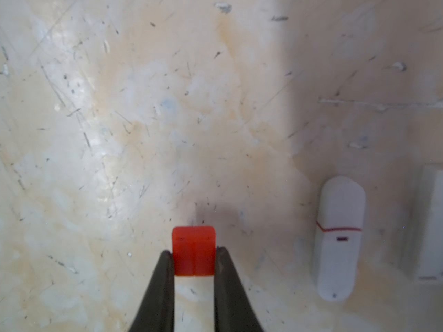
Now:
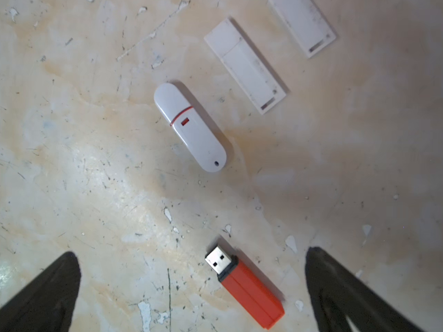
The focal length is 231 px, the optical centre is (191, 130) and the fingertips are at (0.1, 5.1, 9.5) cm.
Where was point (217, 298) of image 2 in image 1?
out of view
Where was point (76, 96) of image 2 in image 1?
[234, 101]
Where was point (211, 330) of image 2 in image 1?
out of view
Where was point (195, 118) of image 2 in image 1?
[355, 243]
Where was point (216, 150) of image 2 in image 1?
[345, 285]
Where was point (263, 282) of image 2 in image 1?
out of view
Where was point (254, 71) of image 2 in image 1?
out of view
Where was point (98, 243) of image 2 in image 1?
[141, 274]
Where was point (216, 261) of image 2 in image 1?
out of view
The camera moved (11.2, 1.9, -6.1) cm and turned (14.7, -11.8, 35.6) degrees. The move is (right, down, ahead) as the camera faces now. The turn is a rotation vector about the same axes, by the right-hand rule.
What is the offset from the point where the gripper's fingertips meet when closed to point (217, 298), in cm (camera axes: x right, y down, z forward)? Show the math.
Match in image 1: out of view, so can't triangulate
Depth ~ 14.8 cm
Right of the camera ~ 1.7 cm
Down from the camera ~ 10.0 cm
From the fingertips = (right, down, depth) - fingertips = (1.7, 10.0, 14.8) - (0.1, 5.1, 9.5) = (1.6, 4.9, 5.3) cm
Between the fingers? no
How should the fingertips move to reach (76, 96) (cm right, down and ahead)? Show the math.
Match in image 1: (234, 101)
Lens distortion: small
Corrected for the turn = (234, 101) rotated by (-14.7, 11.8, -35.6) degrees = (274, 122)
Parallax in x = 274 - 76 = 198 px
Pixels from centre = 274 - 191 = 83 px
Depth = (focal length * move right - pixels from centre * move ahead) / parallax = (231 * 11.2 - 83 * (-6.1)) / 198 = (2587.2 - (-506.3)) / 198 = 3093.5 / 198 = 15.6 cm
Right of the camera ~ -7.7 cm
Down from the camera ~ -2.2 cm
From the fingertips = (right, down, depth) - fingertips = (-7.7, -2.2, 15.6) - (0.1, 5.1, 9.5) = (-7.8, -7.3, 6.1) cm
Between the fingers? no
